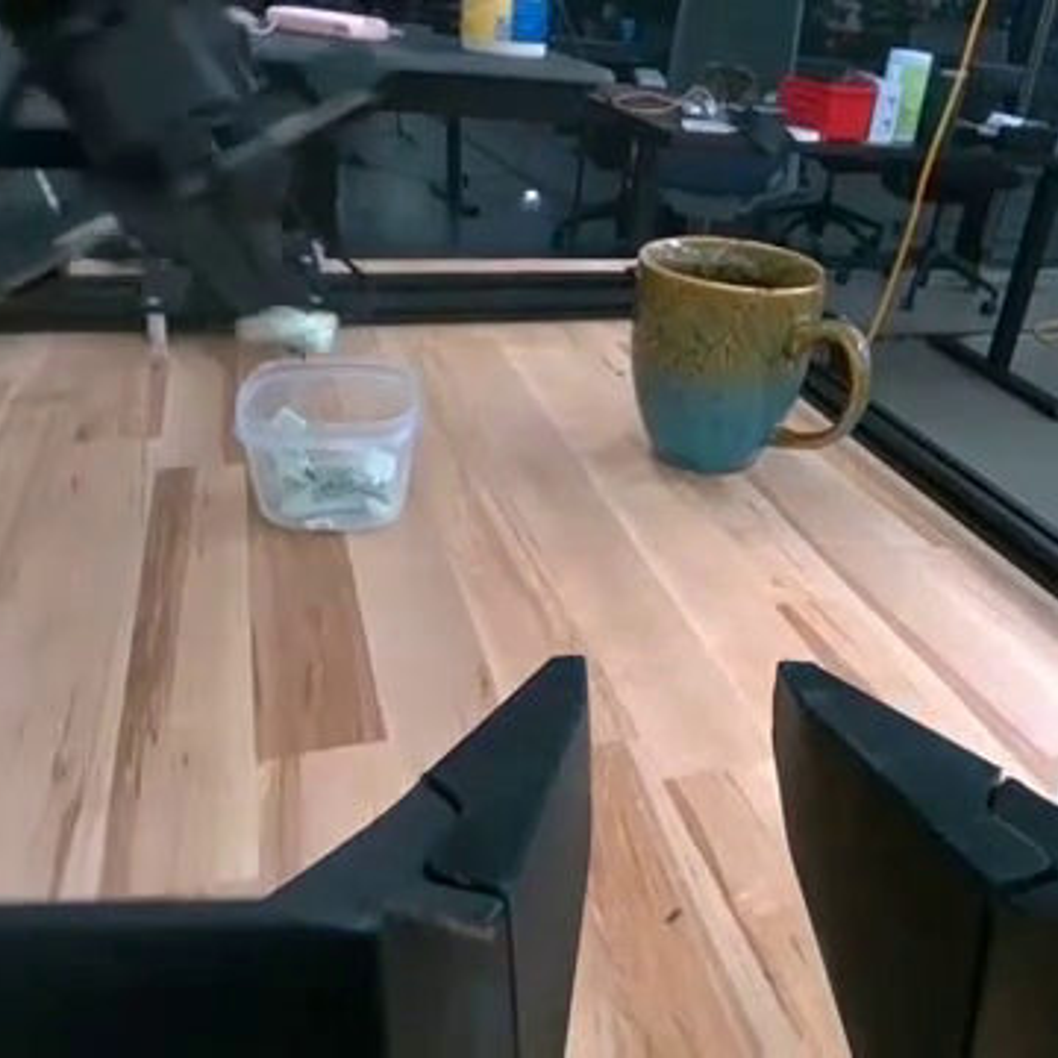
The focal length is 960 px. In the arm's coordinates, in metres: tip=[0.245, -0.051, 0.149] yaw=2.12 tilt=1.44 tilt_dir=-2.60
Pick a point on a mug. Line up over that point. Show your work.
Mug: at (736, 327)
Going straight down, the gripper lands: below the image
Gap right in the image ≈ 0.060 m
Gap up in the image ≈ 0.383 m
Image right, in the arm's axes = (cos(yaw), sin(yaw)) = (cos(2.12), sin(2.12)) = (-0.522, 0.853)
Image up, in the arm's axes = (-sin(yaw), cos(yaw)) = (-0.853, -0.522)
Move = gap right · image right + gap up · image up = 0.060 · (-0.522, 0.853) + 0.383 · (-0.853, -0.522) = (-0.358, -0.149) m
New position = tip + move = (0.245, -0.051) + (-0.358, -0.149) = (-0.113, -0.200) m
Distance to move = √((-0.358)² + (-0.149)²) = 0.388 m
Lined up already (within 0.02 m)? 0.388 ≥ 0.02, so no
